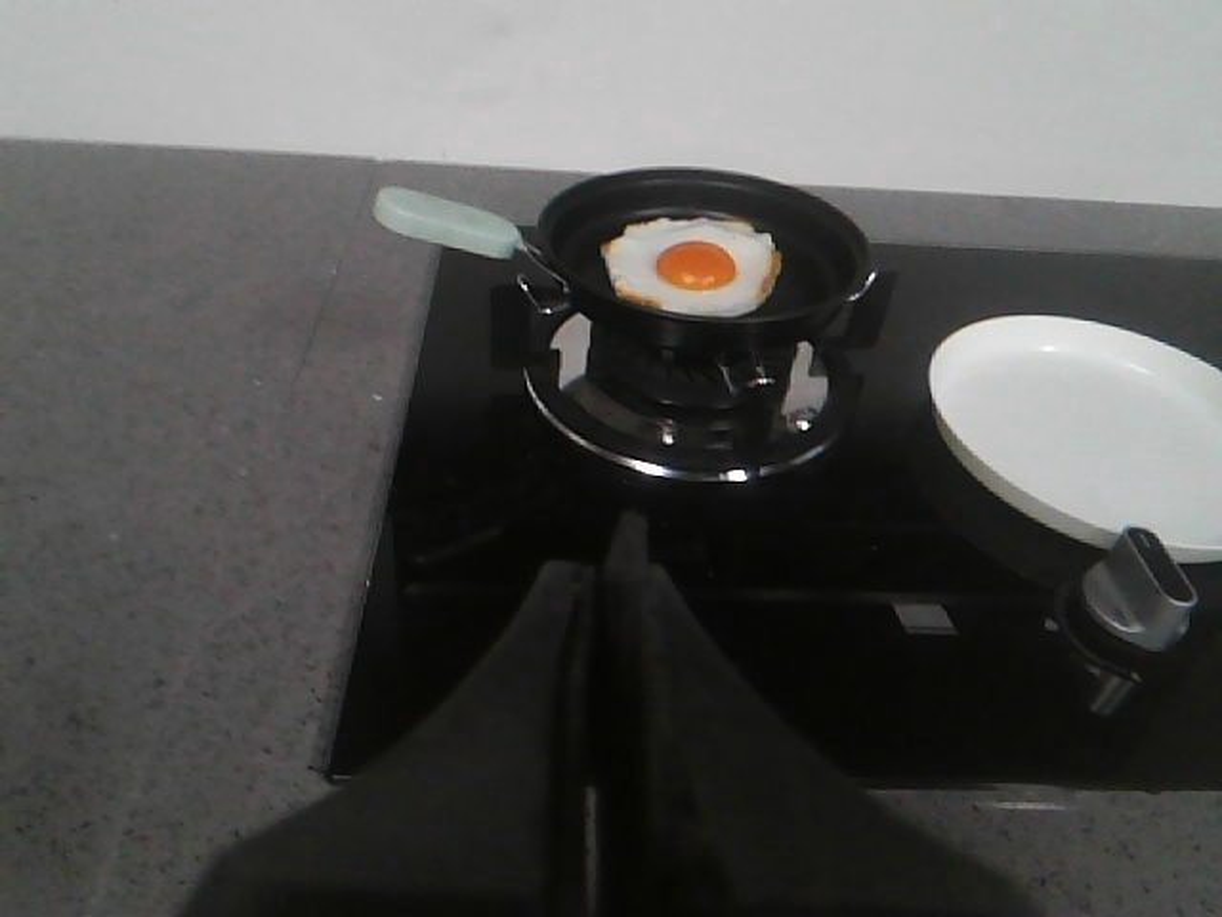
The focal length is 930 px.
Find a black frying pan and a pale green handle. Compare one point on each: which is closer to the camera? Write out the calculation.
Black frying pan: pixel (818, 256), depth ≈ 49.4 cm
Pale green handle: pixel (443, 224), depth ≈ 40.7 cm
Comparison: 40.7 < 49.4
Closer: pale green handle
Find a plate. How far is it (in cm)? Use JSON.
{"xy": [1083, 426], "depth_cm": 50.1}
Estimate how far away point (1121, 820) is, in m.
0.333
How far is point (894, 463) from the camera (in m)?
0.473
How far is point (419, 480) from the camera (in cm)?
43.8
